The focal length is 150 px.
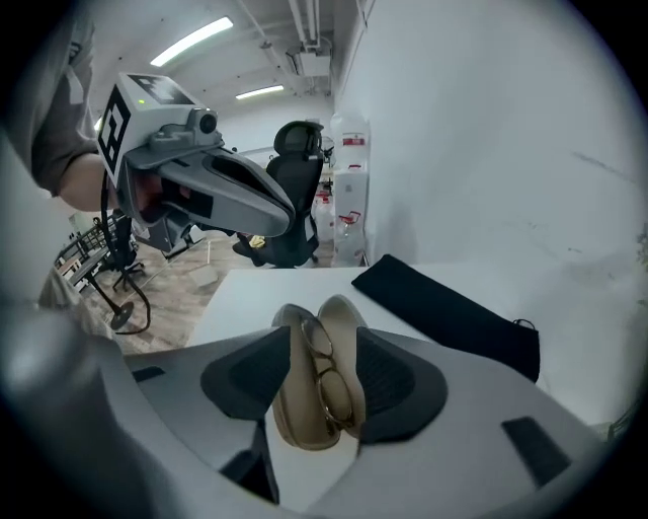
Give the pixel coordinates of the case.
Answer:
[299,416]

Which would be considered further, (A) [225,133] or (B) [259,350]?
(A) [225,133]

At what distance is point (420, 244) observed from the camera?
1.826 feet

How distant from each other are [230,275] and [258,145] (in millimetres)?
5759

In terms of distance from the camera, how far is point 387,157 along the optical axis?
775mm

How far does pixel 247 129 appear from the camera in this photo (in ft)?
12.60

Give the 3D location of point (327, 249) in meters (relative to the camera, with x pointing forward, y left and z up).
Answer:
(1.858, -0.025, 0.082)

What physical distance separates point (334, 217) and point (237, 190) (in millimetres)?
1295

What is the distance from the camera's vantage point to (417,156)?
496 mm

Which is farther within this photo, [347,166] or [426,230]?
[347,166]

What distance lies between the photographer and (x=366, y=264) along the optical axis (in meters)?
1.41

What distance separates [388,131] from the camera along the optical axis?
27.26 inches

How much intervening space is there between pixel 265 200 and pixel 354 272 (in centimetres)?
25.3

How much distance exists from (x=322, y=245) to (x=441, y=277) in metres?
1.68

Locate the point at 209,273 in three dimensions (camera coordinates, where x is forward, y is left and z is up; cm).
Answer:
(139.9, 123.9, -17.7)

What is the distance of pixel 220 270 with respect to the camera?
1614 millimetres

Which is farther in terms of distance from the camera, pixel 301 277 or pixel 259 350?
pixel 301 277

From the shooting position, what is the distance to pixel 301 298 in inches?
10.81
